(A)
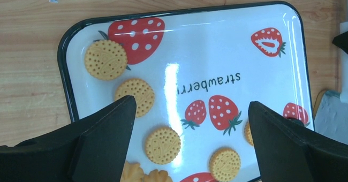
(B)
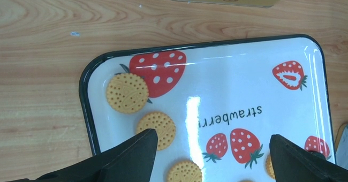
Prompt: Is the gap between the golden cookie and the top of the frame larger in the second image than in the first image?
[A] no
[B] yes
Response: B

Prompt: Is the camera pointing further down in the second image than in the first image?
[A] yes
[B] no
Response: B

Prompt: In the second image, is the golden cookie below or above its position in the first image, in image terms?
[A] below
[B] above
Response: A

